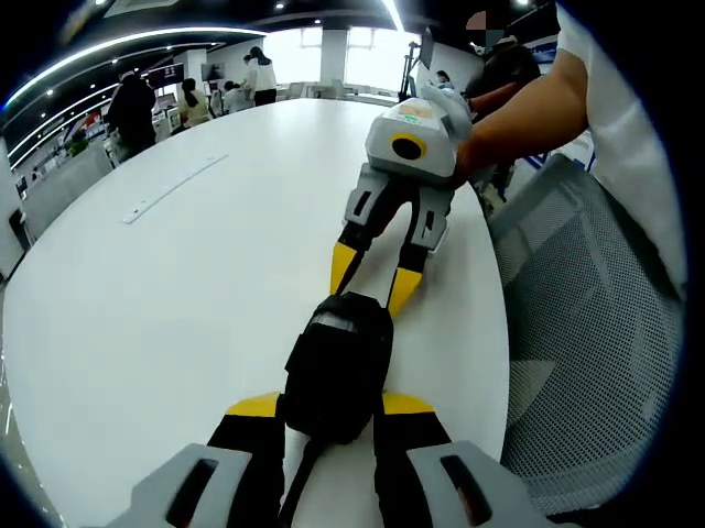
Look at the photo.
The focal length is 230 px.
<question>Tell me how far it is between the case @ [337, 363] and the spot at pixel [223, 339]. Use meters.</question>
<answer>around 0.13 meters</answer>
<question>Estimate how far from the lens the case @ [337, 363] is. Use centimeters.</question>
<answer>around 9 centimeters</answer>
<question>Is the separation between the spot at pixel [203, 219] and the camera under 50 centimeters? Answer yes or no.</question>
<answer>yes</answer>
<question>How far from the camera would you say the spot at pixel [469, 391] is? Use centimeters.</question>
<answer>around 16 centimeters</answer>
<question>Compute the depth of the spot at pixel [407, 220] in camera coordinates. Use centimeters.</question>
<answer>around 32 centimeters</answer>
